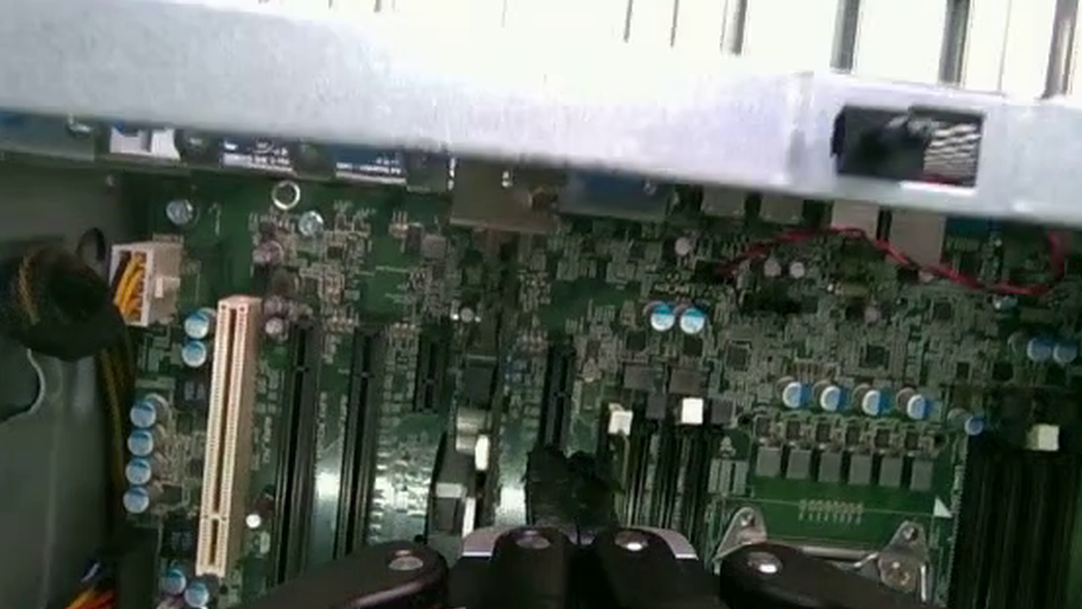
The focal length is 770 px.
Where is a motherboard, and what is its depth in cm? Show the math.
Pixel: (748, 382)
Endpoints: (138, 400), (1056, 438)
Size in the image = sqrt((1056 - 138)^2 + (438 - 400)^2) = 919 px
True size ≈ 29.0 cm
Distance = focal length * true size / size in the image = 770 * 29.0 / 919 = 24.3 cm
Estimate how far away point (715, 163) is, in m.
0.099
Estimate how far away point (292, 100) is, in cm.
9.6
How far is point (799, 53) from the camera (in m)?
0.271
